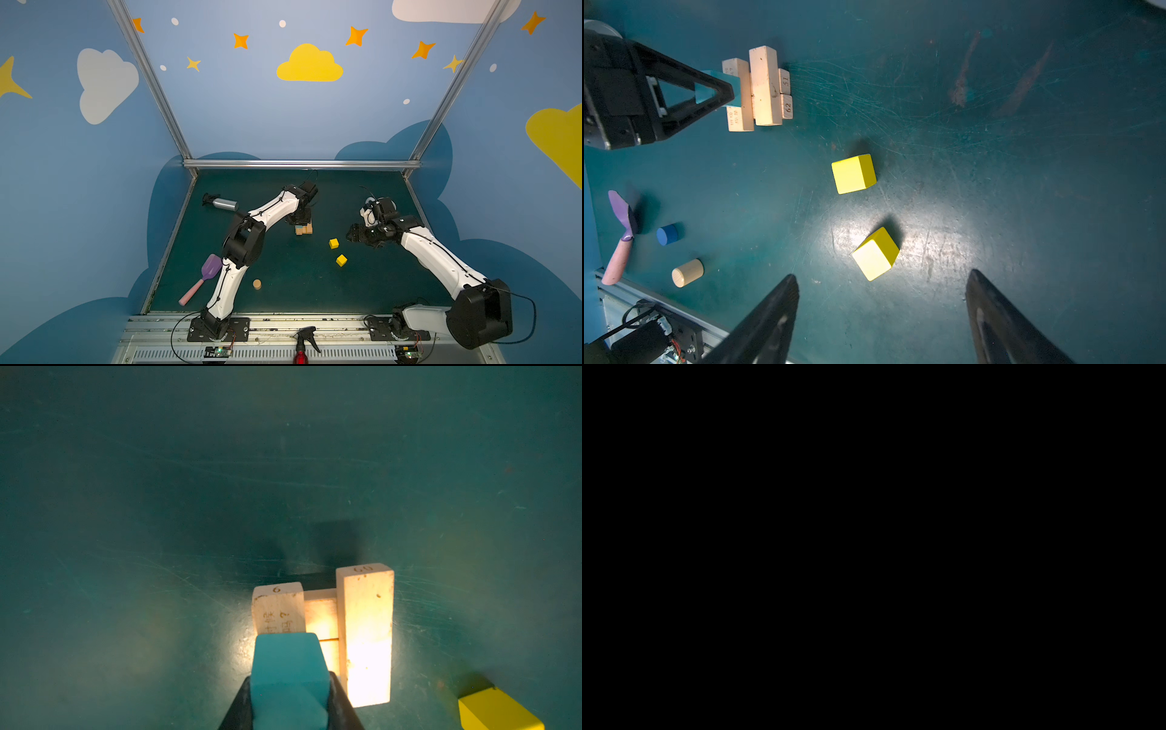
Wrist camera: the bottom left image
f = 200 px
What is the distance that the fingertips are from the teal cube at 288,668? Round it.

2cm.

